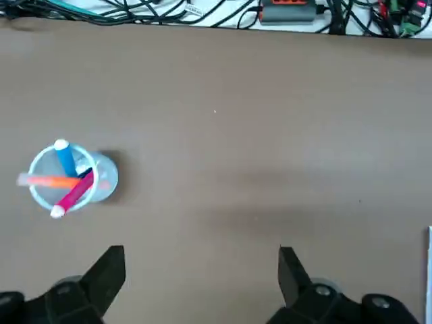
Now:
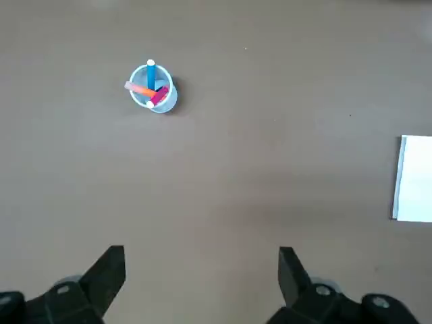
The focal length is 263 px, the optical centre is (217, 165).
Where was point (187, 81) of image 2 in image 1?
[133, 155]
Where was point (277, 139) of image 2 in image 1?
[260, 234]
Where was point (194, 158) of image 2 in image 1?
[142, 265]
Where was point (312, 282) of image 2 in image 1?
on the gripper
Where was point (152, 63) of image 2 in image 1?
[64, 144]
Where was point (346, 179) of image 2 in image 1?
[357, 287]
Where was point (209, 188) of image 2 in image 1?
[165, 307]
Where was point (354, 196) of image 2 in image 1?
hidden
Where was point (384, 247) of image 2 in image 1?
out of view
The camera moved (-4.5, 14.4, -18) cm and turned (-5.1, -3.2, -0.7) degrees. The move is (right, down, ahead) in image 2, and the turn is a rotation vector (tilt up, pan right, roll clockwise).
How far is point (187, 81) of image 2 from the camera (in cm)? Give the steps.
In image 1: (133, 155)
Lens distortion: small
With the camera's turn undone = (133, 155) rotated by (5.1, 3.2, 0.7) degrees = (149, 131)
Parallax in y = 131 - 81 = 50 px
Pixels from centre = 131 - 165 = -34 px
Depth = (focal length * move down - pixels from centre * move ahead) / parallax = (263 * 14.4 - (-34) * (-18)) / 50 = (3787.2 - 612) / 50 = 3175.2 / 50 = 63.5 cm
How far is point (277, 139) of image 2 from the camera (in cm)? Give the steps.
In image 1: (260, 234)
Lens distortion: small
With the camera's turn undone = (260, 234) rotated by (5.1, 3.2, 0.7) degrees = (274, 211)
Parallax in y = 211 - 139 = 72 px
Pixels from centre = 211 - 165 = 46 px
Depth = (focal length * move down - pixels from centre * move ahead) / parallax = (263 * 14.4 - 46 * (-18)) / 72 = (3787.2 - (-828)) / 72 = 4615.2 / 72 = 64.1 cm
